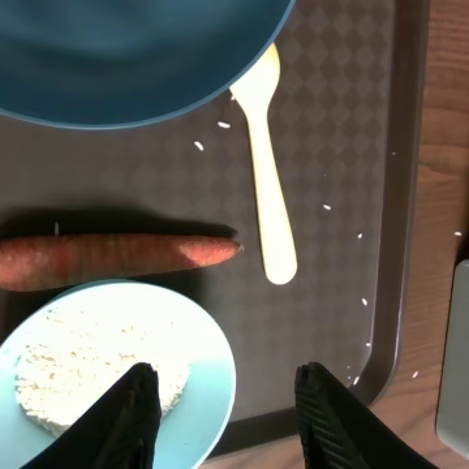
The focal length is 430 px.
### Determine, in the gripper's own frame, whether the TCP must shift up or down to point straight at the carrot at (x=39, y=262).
For pointing at the carrot at (x=39, y=262), the required vertical shift in the gripper's frame is down.

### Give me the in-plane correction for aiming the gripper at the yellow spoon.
Move the gripper 0.017 m to the right and 0.041 m up.

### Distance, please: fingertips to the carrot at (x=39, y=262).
0.134 m.

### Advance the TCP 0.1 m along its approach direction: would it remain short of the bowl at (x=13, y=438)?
no

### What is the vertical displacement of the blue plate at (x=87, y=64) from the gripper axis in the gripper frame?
0.057 m up relative to the gripper axis.

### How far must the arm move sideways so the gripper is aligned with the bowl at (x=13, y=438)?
For the bowl at (x=13, y=438): 0.101 m to the left.

